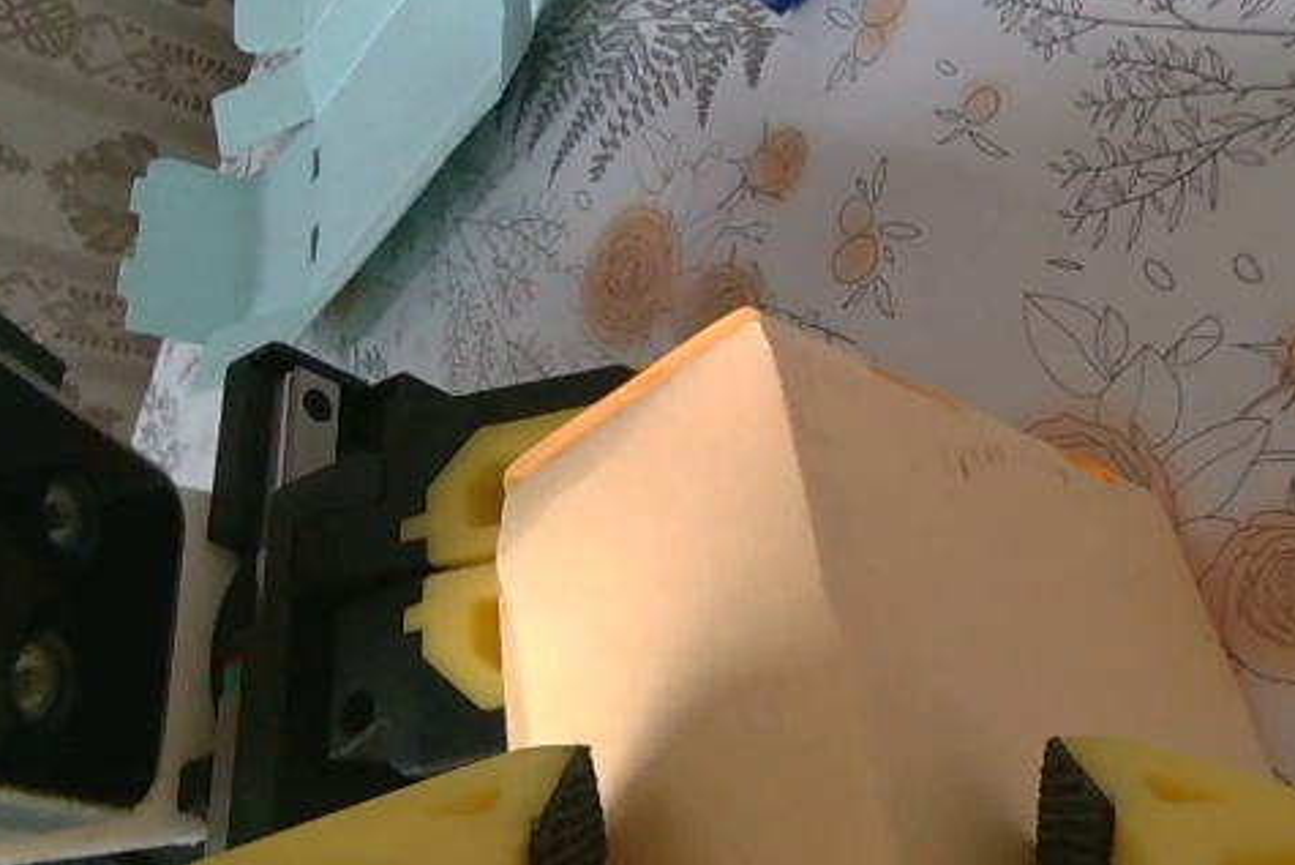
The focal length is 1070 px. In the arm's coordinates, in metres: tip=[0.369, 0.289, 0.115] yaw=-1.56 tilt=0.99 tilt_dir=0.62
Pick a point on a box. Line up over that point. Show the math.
Box: at (830, 631)
Spot straight below the gripper: (823, 790)
Error right in the picture ≈ 0.006 m
Error up in the picture ≈ 0.013 m
Picture right, in the arm's axes = (cos(yaw), sin(yaw)) = (cos(-1.56), sin(-1.56)) = (0.011, -1.000)
Picture up, in the arm's axes = (-sin(yaw), cos(yaw)) = (1.000, 0.011)
Move = error right × picture right + error up × picture up = 0.006 × (0.011, -1.000) + 0.013 × (1.000, 0.011) = (0.013, -0.006) m
Target = tip + move = (0.369, 0.289) + (0.013, -0.006) = (0.382, 0.283) m
Length of the move = √(0.013² + (-0.006)²) = 0.014 m
Already lined up (within 0.02 m)? 0.014 < 0.02, so yes
